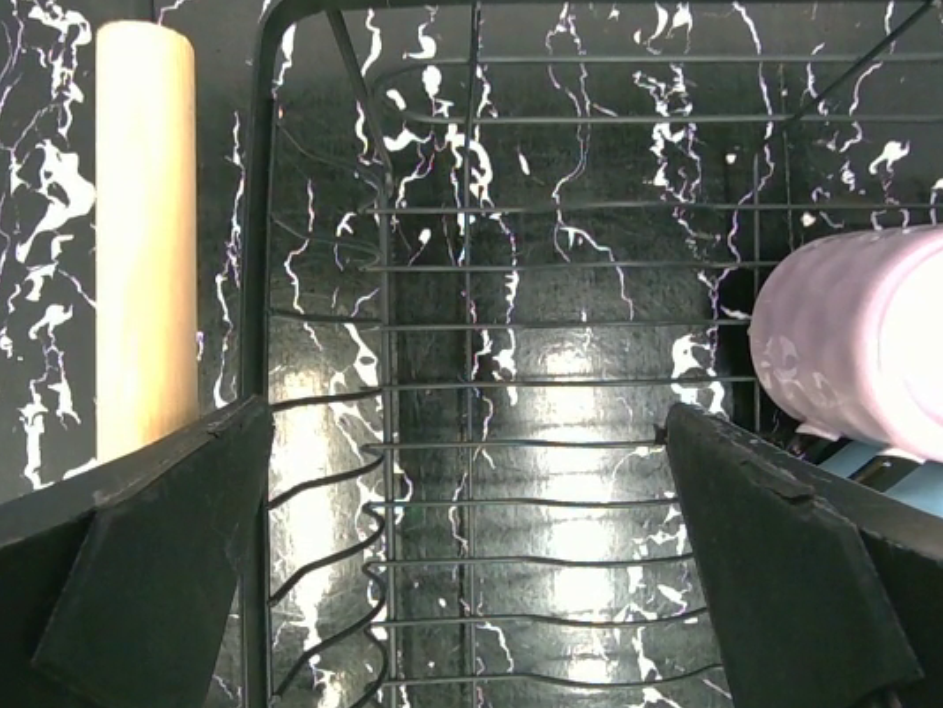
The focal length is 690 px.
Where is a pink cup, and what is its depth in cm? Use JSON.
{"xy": [894, 339], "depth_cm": 22.6}
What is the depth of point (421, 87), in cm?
33.3
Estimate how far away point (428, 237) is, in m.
0.331
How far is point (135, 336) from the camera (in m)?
0.129
